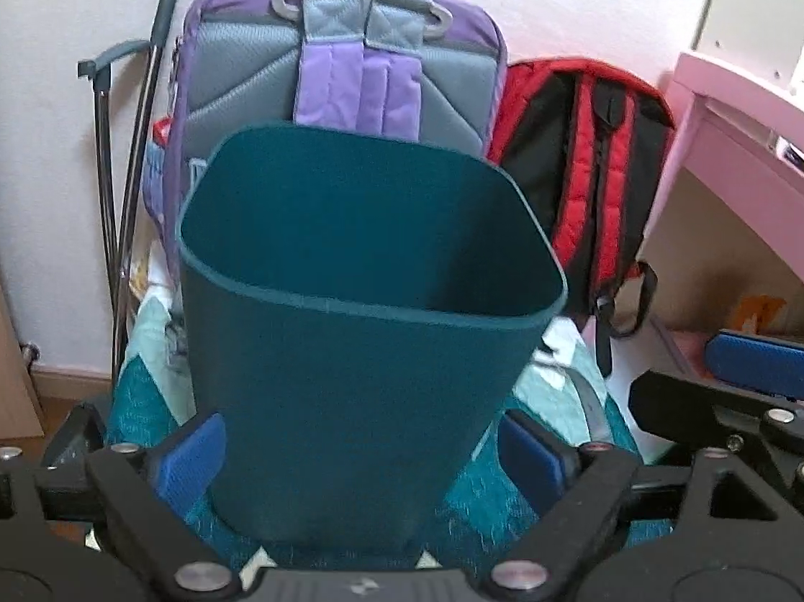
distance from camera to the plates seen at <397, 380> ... Not in the image.
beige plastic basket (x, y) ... No beige plastic basket in this image.
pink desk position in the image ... <800, 149>
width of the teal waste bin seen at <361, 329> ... 18 cm.
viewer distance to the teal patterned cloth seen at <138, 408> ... 50 cm.
